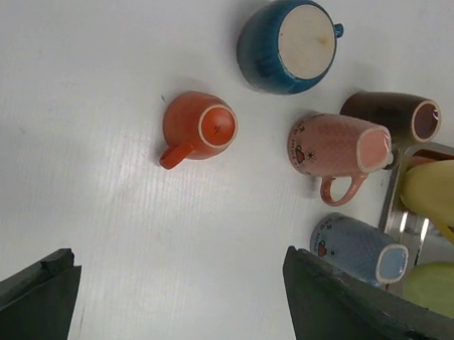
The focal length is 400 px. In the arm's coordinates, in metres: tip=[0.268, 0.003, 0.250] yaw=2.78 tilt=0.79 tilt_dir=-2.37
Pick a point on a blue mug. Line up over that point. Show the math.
Blue mug: pixel (287, 45)
Spot straight below the gripper: (84, 185)
Gap right in the image ≈ 0.166 m
Gap up in the image ≈ 0.121 m
Image right, in the arm's axes = (cos(yaw), sin(yaw)) = (cos(2.78), sin(2.78)) = (-0.935, 0.354)
Image up, in the arm's axes = (-sin(yaw), cos(yaw)) = (-0.354, -0.935)
Move = gap right · image right + gap up · image up = 0.166 · (-0.935, 0.354) + 0.121 · (-0.354, -0.935) = (-0.198, -0.054) m
Target = tip + move = (0.268, 0.003) + (-0.198, -0.054) = (0.070, -0.051) m
Length of the move = √((-0.198)² + (-0.054)²) = 0.205 m
Lined up before moving (within 0.02 m)? 0.205 ≥ 0.02, so no
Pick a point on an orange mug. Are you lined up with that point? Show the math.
Orange mug: pixel (199, 123)
Spot straight below the gripper: (84, 185)
Gap right in the image ≈ 0.089 m
Gap up in the image ≈ 0.054 m
Image right, in the arm's axes = (cos(yaw), sin(yaw)) = (cos(2.78), sin(2.78)) = (-0.935, 0.354)
Image up, in the arm's axes = (-sin(yaw), cos(yaw)) = (-0.354, -0.935)
Move = gap right · image right + gap up · image up = 0.089 · (-0.935, 0.354) + 0.054 · (-0.354, -0.935) = (-0.102, -0.019) m
Target = tip + move = (0.268, 0.003) + (-0.102, -0.019) = (0.166, -0.016) m
Length of the move = √((-0.102)² + (-0.019)²) = 0.104 m
Lined up (within 0.02 m)? 0.104 ≥ 0.02, so no
